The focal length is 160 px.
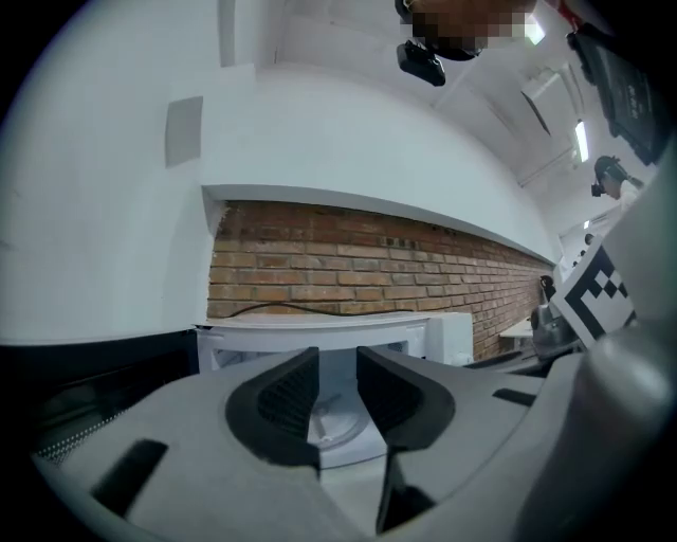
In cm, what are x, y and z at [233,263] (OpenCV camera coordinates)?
(-38.4, -2.3, 51.7)

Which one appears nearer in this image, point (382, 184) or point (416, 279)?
point (382, 184)

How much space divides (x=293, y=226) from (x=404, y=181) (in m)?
0.505

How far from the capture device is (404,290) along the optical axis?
0.667m

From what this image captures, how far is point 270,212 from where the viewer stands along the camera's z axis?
598mm

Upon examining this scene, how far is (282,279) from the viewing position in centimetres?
55.0

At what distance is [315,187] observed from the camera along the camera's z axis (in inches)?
19.81

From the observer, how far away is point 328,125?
56.4 cm

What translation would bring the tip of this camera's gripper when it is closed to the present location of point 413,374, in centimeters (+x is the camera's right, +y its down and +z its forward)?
(2.8, -0.2, -4.4)

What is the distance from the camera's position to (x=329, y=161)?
52.3 cm

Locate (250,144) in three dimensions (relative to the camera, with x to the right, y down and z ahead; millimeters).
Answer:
(-327, -460, 452)

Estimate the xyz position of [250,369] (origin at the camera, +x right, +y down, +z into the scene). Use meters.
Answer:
(-0.047, 0.054, 0.070)

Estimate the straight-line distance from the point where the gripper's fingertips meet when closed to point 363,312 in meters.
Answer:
0.505

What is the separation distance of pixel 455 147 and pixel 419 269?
1052 mm

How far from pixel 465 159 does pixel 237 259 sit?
5.184 ft

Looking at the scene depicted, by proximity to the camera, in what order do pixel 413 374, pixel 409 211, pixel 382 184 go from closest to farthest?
pixel 413 374 < pixel 382 184 < pixel 409 211

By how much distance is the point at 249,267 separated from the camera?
52.9cm

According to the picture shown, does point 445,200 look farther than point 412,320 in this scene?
Yes

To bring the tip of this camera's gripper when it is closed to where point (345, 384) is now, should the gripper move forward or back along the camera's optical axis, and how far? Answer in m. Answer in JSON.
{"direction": "forward", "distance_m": 0.278}

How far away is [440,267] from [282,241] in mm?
775

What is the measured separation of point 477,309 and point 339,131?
120.5cm

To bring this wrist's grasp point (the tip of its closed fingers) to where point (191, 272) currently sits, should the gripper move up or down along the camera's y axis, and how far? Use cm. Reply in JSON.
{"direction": "up", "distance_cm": 4.3}

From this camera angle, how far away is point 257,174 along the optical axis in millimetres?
452

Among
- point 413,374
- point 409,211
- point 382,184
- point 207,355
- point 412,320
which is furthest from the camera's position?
point 409,211

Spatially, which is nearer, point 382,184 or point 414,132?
point 382,184

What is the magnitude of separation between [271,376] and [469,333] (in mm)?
294

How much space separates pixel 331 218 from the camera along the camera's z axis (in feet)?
2.170
